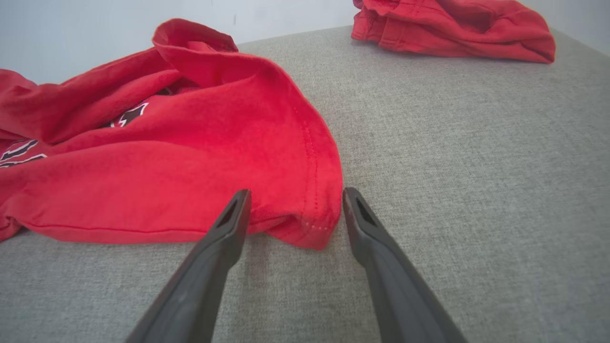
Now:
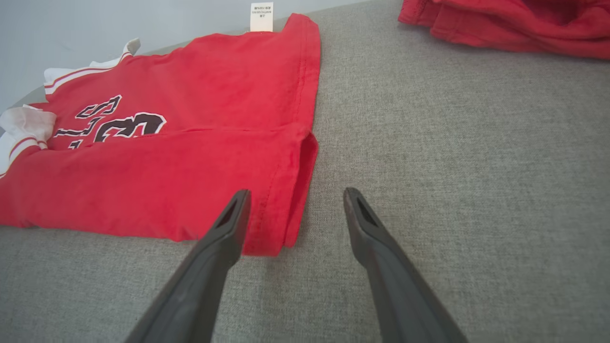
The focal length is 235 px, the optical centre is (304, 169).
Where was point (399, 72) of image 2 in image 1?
[357, 74]
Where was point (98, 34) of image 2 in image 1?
[48, 61]
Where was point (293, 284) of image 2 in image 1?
[278, 258]
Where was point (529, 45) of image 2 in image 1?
[458, 51]
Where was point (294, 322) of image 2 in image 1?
[283, 295]
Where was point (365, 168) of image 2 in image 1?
[338, 146]
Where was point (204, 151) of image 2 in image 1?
[174, 140]
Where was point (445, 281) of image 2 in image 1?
[426, 231]
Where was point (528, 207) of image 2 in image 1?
[481, 163]
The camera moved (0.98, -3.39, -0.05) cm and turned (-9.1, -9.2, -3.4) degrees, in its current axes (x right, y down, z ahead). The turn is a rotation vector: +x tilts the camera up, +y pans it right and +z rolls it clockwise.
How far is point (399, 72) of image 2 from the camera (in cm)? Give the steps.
In image 1: (357, 74)
Lens distortion: small
Without the rotation = (357, 74) rotated by (9.1, 9.2, 3.4) degrees = (413, 25)
Parallax in y = 25 − 72 = -47 px
Pixels from centre = 25 − 169 = -144 px
Depth = (focal length × move down − pixels from centre × move ahead) ÷ parallax = (235 × (-3.39) − (-144) × (-0.05)) ÷ (-47) = (-796.65 − 7.2) ÷ (-47) = -803.85 ÷ (-47) = 17.1 cm
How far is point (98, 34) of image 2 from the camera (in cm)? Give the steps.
In image 1: (48, 61)
Lens distortion: too large to triangulate
Depth by eye ≈ 49.9 cm
